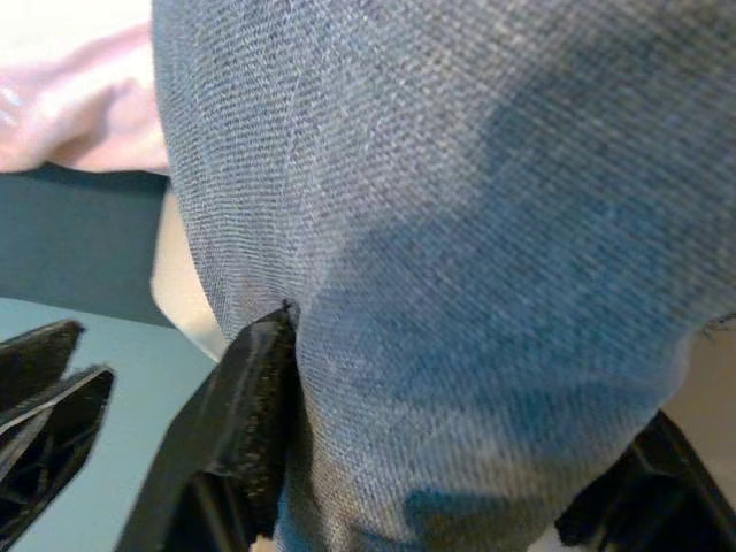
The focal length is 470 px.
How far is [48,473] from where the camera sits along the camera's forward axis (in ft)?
0.420

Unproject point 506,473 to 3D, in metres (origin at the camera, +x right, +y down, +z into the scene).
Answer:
(0.018, 0.026, 0.060)

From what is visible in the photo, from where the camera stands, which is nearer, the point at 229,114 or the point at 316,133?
the point at 316,133

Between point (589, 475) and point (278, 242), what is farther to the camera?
point (278, 242)

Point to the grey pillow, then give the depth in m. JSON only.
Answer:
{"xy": [437, 206], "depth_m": 0.057}

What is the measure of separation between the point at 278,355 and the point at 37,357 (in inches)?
5.98

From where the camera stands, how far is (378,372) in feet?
0.211

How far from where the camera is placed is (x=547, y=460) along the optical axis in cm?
6.0

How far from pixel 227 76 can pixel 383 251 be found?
0.163 ft

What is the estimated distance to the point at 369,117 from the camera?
0.199 ft

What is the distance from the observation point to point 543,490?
0.062m

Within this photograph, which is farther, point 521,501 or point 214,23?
point 214,23

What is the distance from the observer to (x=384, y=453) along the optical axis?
6.5cm

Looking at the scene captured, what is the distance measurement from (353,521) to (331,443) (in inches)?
0.47

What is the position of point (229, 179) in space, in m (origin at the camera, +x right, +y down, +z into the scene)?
(-0.030, -0.019, 0.099)

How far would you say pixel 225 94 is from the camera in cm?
8.8

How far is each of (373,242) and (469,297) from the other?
0.048ft

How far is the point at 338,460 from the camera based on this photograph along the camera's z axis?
7.0 cm
